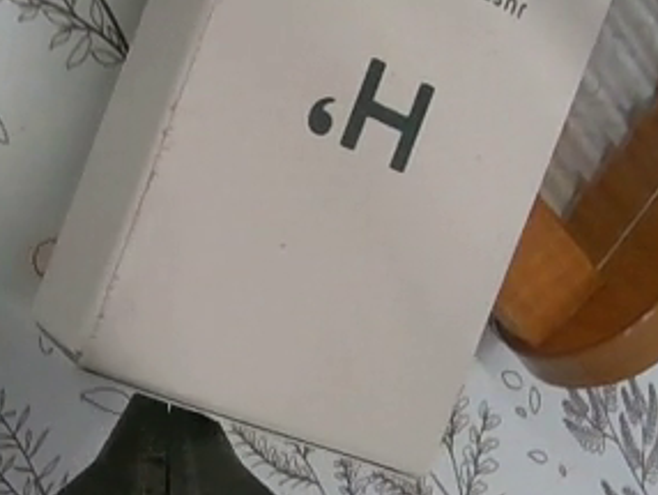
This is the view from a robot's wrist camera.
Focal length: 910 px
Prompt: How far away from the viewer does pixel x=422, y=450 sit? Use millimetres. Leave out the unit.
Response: 142

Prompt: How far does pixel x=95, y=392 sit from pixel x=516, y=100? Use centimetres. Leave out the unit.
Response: 9.1

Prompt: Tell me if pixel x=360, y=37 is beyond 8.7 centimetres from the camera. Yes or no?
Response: yes

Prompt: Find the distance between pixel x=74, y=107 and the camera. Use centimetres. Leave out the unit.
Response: 16.1

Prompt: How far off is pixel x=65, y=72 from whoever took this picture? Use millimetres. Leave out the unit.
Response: 160

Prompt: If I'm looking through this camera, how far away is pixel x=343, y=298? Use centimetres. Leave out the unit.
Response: 13.4

